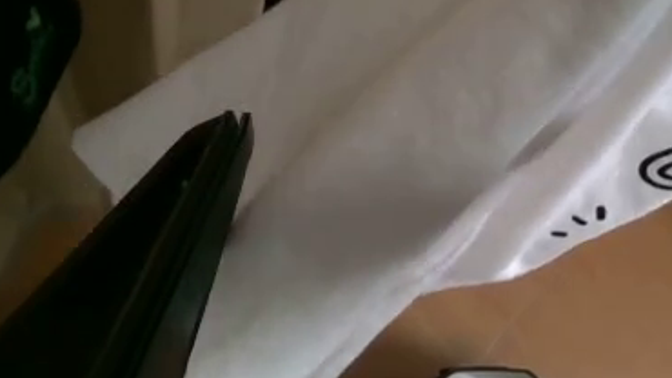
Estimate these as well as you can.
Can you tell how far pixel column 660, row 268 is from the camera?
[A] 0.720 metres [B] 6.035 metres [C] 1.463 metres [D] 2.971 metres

C

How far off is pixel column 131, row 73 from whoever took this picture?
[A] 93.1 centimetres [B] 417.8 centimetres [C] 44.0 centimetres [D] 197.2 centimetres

A

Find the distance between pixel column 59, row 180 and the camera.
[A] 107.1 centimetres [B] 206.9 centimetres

A

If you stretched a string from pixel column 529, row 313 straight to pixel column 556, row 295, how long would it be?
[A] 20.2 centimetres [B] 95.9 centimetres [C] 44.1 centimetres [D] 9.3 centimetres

D

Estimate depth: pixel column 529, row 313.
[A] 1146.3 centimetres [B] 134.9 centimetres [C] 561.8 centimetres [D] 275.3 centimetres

B

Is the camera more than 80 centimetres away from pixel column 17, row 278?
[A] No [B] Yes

B

